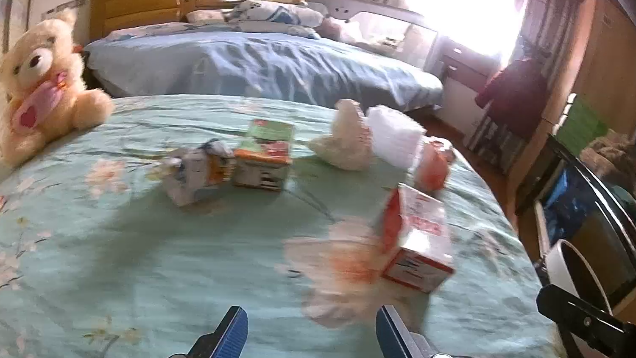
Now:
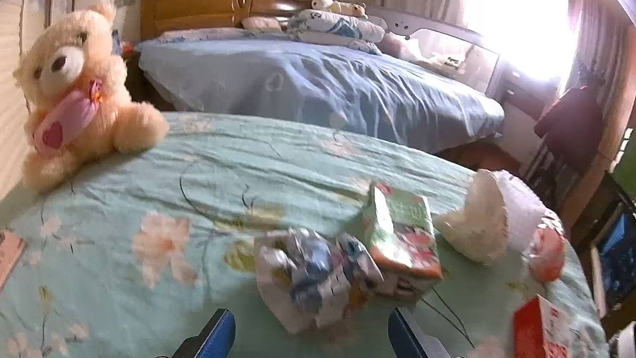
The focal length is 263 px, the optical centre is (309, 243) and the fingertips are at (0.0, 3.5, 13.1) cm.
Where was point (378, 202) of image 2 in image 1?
[253, 129]
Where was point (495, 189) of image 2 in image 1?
[353, 111]
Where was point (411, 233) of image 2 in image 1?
[273, 143]
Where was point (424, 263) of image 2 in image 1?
[276, 156]
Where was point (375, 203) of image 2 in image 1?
[251, 131]
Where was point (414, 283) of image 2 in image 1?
[272, 172]
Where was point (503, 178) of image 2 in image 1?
[378, 110]
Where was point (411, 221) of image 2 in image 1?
[277, 138]
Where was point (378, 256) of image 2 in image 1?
[239, 154]
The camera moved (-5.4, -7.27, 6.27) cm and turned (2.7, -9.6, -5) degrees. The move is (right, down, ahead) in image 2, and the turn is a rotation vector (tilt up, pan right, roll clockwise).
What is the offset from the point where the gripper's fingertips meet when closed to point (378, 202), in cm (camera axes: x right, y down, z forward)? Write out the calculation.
Same point in image 1: (253, 129)
Lens distortion: too large to triangulate
Depth: about 17.8 cm
Right of the camera: about 4.8 cm
Down from the camera: about -2.9 cm
From the fingertips = (right, down, depth) - fingertips = (4.8, -2.9, 17.8) - (0.0, 3.5, 13.1) = (4.8, -6.4, 4.7) cm
Would closing now pinch that exact spot? no
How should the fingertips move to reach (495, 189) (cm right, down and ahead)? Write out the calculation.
Same point in image 1: (353, 111)
Lens distortion: too large to triangulate
Depth: about 16.9 cm
Right of the camera: about 14.9 cm
Down from the camera: about -4.3 cm
From the fingertips = (right, down, depth) - fingertips = (14.9, -4.3, 16.9) - (0.0, 3.5, 13.1) = (14.9, -7.8, 3.8) cm
Would closing now pinch that exact spot? no
